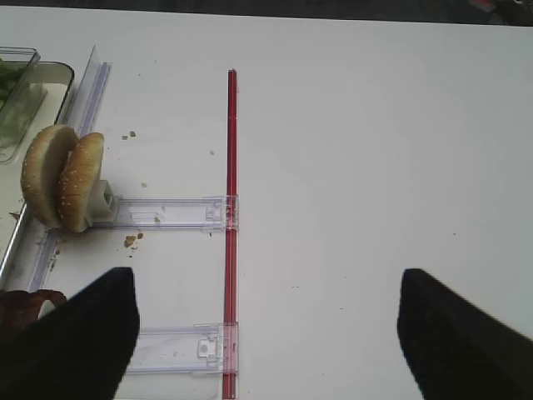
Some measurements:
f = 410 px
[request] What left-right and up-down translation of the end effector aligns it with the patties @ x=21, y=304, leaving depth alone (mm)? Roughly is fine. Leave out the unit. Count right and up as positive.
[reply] [-174, -110]
